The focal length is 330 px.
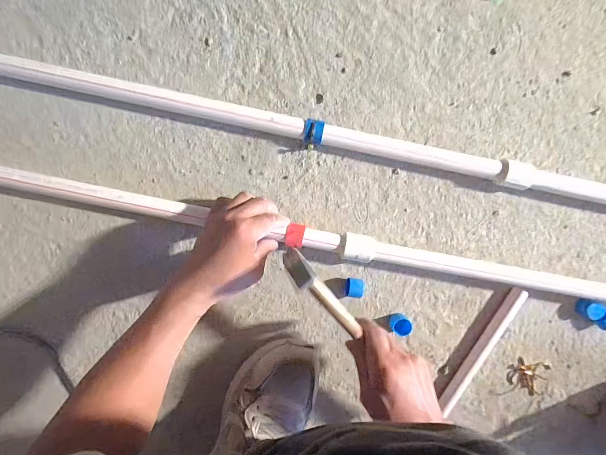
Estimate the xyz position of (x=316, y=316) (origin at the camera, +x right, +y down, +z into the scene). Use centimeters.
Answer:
(1.9, 13.1, 48.6)

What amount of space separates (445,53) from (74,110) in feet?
1.630

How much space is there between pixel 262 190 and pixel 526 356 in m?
0.480

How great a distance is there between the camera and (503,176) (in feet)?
1.462

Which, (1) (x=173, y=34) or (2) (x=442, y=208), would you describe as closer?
(1) (x=173, y=34)

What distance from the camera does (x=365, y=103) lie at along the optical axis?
0.452m

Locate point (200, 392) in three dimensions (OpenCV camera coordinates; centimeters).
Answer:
(-16.2, 26.1, 52.4)

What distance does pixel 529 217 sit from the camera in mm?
492

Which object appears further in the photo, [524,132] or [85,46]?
[524,132]

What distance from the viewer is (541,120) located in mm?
472

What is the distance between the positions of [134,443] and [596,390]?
676 mm

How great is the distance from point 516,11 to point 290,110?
329mm

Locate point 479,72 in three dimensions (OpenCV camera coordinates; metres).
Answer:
(0.241, -0.211, 0.457)

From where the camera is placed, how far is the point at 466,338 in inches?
20.08

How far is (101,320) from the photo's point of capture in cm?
45.7

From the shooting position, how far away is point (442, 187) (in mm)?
478

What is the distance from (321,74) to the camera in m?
0.443

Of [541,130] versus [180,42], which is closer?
[180,42]

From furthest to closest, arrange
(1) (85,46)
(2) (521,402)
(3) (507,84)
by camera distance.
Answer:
(2) (521,402)
(3) (507,84)
(1) (85,46)

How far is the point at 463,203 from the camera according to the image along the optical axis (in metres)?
0.482

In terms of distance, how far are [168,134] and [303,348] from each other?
0.341 metres

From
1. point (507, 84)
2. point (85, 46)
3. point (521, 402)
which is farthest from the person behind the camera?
point (521, 402)

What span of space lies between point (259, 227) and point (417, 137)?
0.257m
